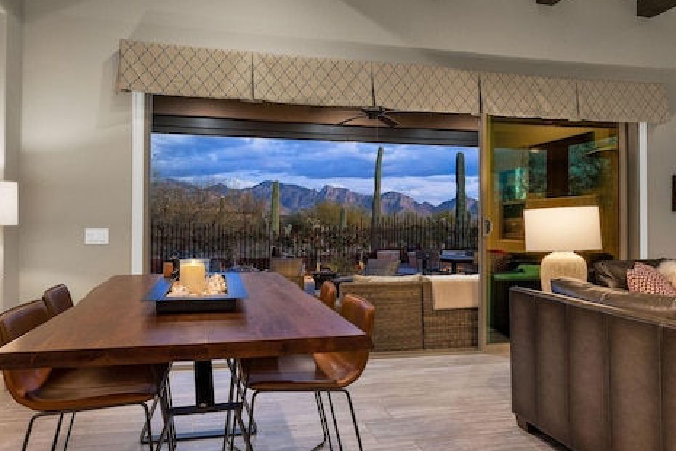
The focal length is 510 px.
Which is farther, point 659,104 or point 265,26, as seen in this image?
point 659,104

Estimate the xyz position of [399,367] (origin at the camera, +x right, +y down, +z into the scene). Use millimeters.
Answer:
(476, 1107, 3985)

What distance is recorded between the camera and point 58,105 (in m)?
3.69

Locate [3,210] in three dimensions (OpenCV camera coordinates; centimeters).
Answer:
(-195, -9, 293)

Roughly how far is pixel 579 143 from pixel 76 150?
456 cm

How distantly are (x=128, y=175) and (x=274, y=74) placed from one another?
1.35 metres

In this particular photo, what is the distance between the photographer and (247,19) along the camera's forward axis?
158 inches

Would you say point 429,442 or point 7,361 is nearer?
point 7,361

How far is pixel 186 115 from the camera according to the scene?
5106 mm

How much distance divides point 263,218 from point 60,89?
300cm

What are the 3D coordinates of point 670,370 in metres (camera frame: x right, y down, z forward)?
(1.20, 0.52, 1.85)

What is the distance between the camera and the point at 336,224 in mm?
6774

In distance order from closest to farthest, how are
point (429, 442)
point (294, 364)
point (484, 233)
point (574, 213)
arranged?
1. point (294, 364)
2. point (429, 442)
3. point (574, 213)
4. point (484, 233)

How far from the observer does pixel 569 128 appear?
198 inches

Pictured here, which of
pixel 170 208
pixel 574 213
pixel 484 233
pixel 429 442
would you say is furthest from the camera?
pixel 170 208

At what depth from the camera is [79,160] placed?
147 inches

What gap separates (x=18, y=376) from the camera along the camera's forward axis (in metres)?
1.65

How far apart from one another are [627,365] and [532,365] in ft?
2.16

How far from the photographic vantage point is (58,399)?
1.65m

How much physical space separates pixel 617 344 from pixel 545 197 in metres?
3.10

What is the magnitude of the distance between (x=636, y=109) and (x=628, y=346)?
352cm

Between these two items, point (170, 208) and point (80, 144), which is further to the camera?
point (170, 208)

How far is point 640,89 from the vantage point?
4.77 metres
